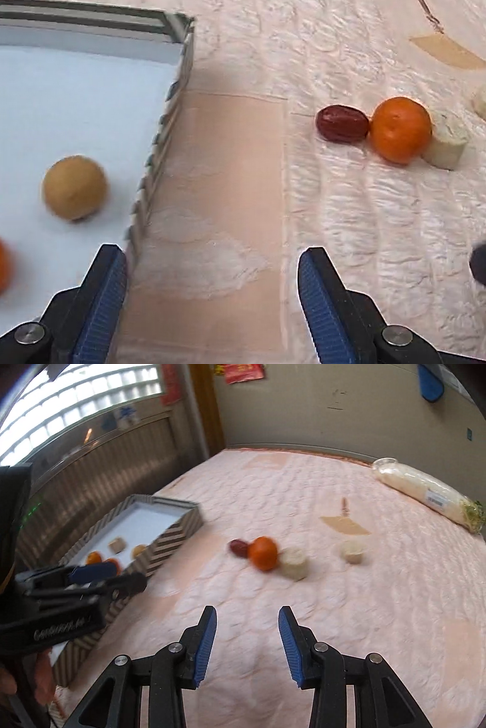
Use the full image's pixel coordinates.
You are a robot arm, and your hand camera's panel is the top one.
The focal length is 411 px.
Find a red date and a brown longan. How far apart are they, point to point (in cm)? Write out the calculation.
Red date: pixel (341, 123), depth ~ 19.9 cm
Brown longan: pixel (74, 188), depth ~ 15.7 cm
Difference in the image plane ~ 12.3 cm
Depth difference = 19.9 - 15.7 = 4.2 cm
Straight-line distance = sqrt(difference in the image plane**2 + depth difference**2) = sqrt(12.3**2 + 4.2**2) = 13.0 cm
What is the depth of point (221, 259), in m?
0.169
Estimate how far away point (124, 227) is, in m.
0.173
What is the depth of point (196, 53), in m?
0.241
